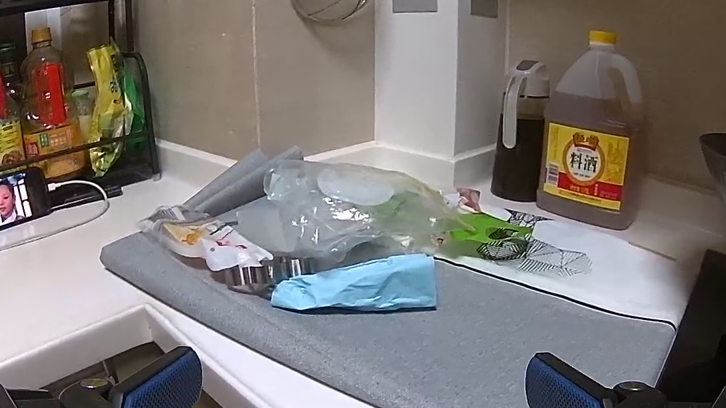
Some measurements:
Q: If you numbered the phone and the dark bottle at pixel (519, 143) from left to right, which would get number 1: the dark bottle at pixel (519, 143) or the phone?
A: The phone
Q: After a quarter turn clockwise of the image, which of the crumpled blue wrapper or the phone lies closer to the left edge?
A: The crumpled blue wrapper
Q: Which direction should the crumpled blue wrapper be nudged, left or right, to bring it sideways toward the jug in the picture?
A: Right
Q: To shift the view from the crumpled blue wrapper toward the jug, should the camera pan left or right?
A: Right
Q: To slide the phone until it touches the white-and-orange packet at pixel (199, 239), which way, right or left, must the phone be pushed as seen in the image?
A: Right
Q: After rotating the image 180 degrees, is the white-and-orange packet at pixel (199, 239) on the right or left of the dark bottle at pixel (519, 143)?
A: Right
